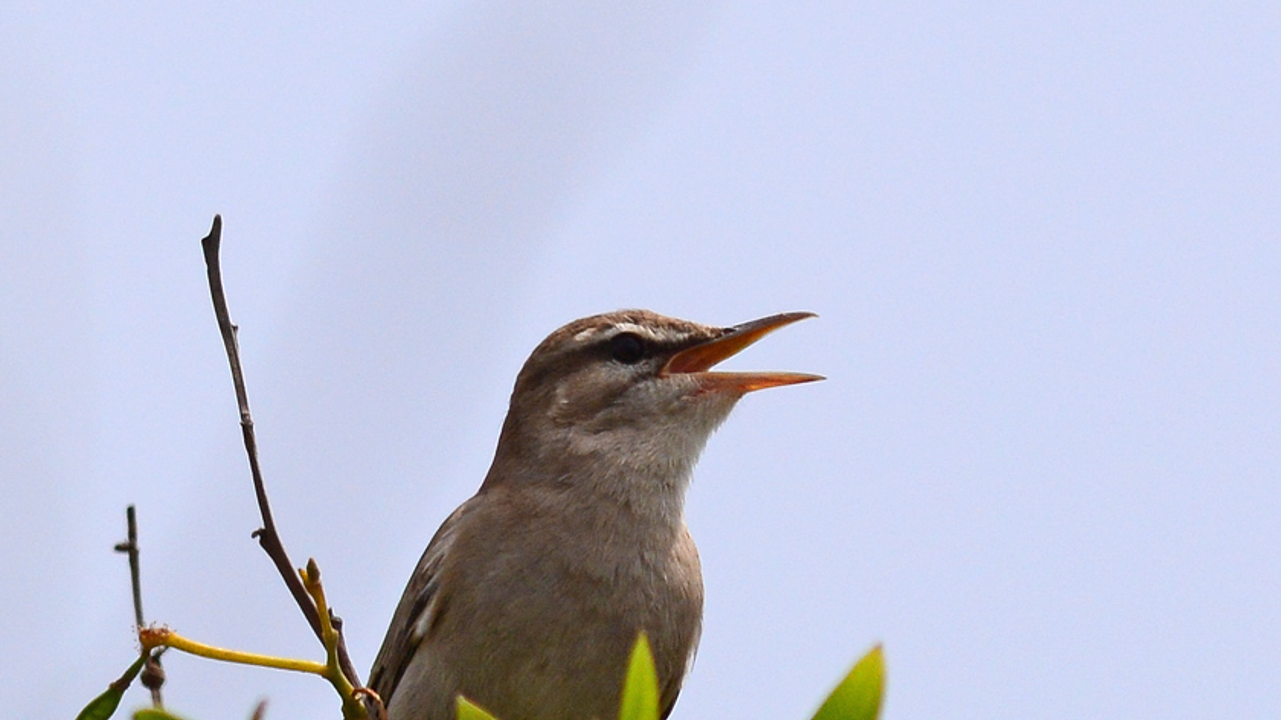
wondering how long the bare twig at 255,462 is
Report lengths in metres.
0.073
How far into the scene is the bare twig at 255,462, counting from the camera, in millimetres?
390
